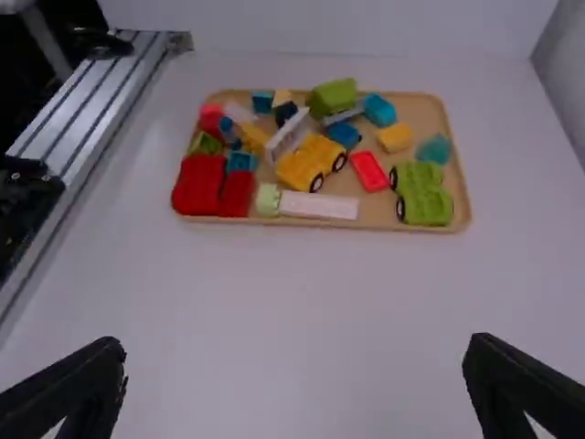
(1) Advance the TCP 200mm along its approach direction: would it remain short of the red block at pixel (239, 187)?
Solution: yes
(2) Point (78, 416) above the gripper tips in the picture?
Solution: no
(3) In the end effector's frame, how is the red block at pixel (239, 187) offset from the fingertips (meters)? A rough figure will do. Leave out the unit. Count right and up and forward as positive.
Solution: [-0.07, -0.08, 0.35]
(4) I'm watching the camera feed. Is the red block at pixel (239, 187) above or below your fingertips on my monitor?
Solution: above
